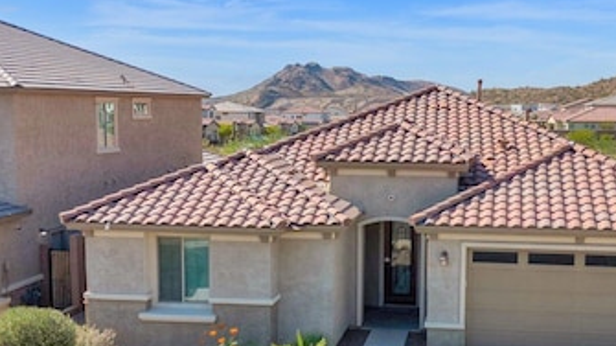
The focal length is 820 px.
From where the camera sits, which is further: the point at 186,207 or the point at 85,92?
the point at 85,92

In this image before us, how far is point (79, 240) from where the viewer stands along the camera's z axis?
63.0 feet

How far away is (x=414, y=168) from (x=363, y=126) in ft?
11.4

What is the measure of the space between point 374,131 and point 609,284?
20.9 ft

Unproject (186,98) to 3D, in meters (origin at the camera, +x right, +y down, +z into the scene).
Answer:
(-3.97, -2.44, 28.03)

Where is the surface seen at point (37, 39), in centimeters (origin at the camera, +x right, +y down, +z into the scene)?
(-805, -397, 2602)

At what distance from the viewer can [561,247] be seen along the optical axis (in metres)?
14.9

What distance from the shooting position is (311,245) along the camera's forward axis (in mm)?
16055

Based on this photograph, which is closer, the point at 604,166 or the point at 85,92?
the point at 604,166

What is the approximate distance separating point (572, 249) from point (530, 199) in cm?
131

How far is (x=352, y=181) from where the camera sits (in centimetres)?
1761

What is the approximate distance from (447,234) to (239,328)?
4.32 meters

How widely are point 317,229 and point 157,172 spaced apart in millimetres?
11989

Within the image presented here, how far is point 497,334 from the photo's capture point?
608 inches

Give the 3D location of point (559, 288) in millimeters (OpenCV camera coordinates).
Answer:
(4780, 2176, 15189)

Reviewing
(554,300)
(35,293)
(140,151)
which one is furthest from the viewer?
(140,151)

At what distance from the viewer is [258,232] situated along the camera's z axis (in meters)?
15.3

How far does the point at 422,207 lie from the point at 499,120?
484cm

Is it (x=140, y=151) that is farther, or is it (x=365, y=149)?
(x=140, y=151)

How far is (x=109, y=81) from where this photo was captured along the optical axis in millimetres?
24371

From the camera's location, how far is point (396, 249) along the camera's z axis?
748 inches

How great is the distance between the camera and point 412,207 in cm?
1738

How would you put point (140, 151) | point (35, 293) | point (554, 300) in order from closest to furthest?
point (554, 300) < point (35, 293) < point (140, 151)
